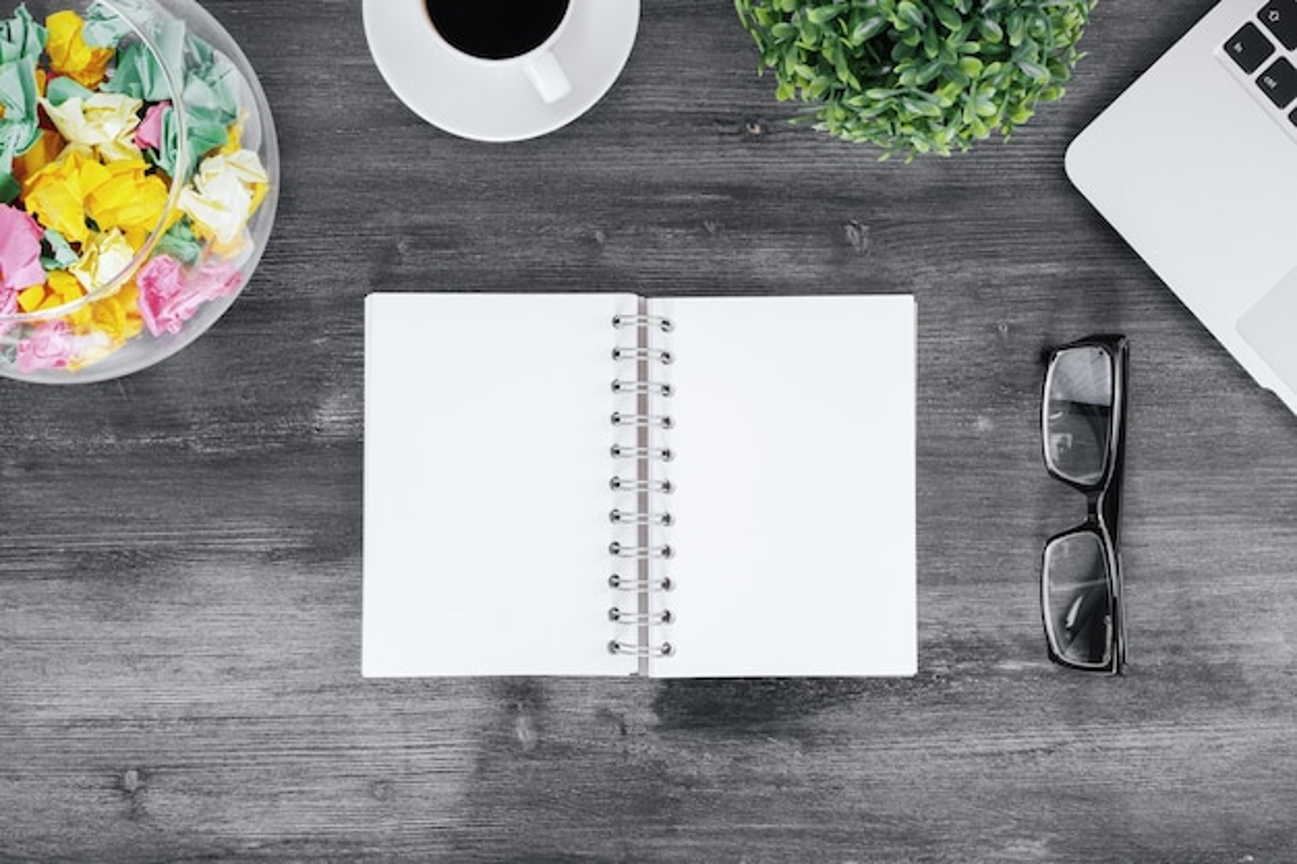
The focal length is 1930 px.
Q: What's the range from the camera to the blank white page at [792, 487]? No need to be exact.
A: 802 mm
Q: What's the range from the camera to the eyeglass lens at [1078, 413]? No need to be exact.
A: 799 mm
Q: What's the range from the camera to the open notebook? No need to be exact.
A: 795 mm
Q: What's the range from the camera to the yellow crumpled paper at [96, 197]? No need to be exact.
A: 714 mm
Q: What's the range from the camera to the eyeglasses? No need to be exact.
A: 797 mm
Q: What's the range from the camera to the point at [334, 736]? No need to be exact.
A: 802 mm
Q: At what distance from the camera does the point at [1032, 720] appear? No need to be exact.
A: 807 mm
